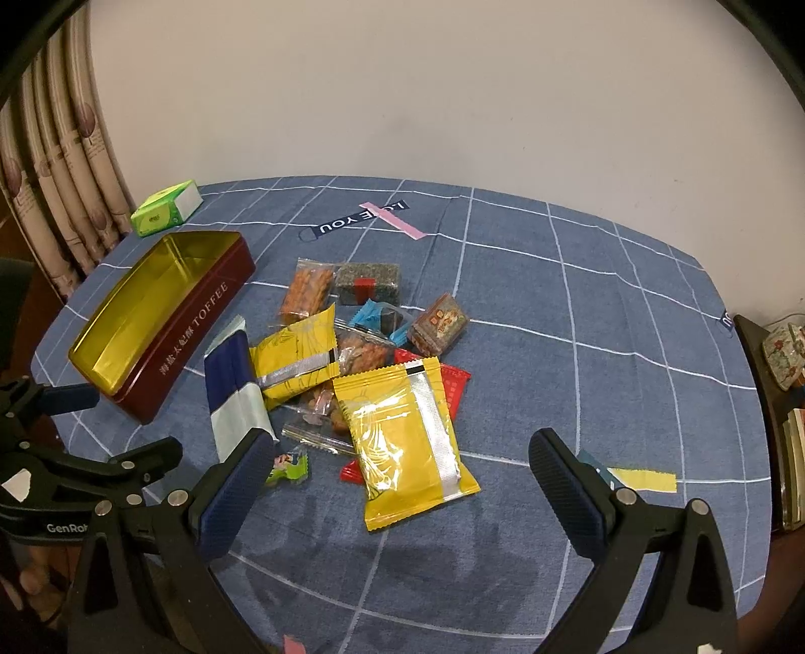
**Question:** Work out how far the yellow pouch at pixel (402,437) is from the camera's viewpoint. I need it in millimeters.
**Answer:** 182 millimeters

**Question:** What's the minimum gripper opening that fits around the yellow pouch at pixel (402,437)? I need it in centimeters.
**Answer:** 6.0 centimeters

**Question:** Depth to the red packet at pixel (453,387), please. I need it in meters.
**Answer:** 0.231 meters

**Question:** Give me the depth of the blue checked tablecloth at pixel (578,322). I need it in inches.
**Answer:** 11.0 inches

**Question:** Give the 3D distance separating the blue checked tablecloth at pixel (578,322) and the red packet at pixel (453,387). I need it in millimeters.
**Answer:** 159 millimeters

